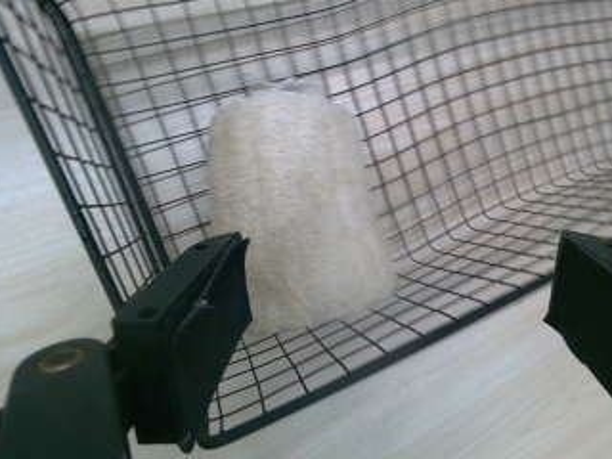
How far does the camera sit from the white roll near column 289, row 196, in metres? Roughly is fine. Roughly 0.13 metres from the viewpoint.
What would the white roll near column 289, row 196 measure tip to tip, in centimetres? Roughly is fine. My estimate is 8 centimetres.
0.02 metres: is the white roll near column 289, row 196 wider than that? Yes.
